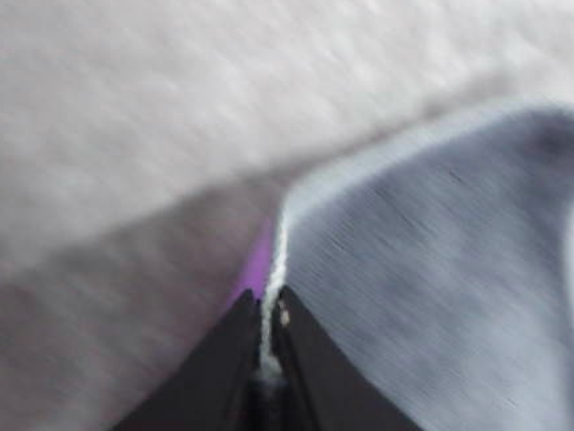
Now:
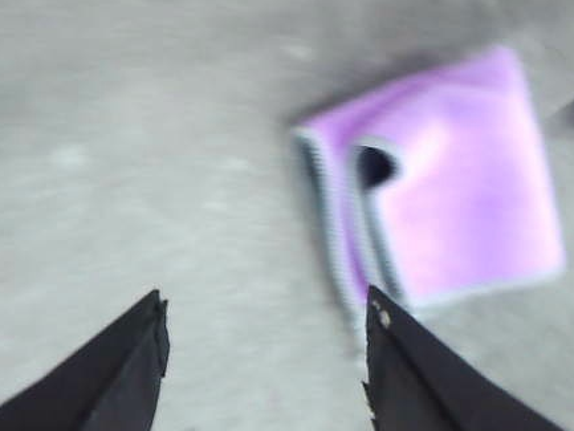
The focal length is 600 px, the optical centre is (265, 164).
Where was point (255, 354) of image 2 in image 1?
out of view
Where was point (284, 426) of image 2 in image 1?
out of view
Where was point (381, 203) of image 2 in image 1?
out of view
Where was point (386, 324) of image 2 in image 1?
on the gripper
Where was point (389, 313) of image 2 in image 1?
on the gripper
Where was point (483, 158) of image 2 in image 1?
out of view
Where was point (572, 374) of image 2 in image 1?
out of view
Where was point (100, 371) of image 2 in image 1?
on the gripper
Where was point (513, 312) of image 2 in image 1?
out of view
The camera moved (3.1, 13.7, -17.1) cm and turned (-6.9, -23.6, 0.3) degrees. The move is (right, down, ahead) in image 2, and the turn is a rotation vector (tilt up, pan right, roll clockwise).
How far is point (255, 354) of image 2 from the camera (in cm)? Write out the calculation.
Same point in image 1: out of view, so can't triangulate
Estimated depth: about 29.9 cm
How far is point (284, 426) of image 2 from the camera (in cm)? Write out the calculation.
Same point in image 1: out of view, so can't triangulate
Estimated depth: about 30.4 cm
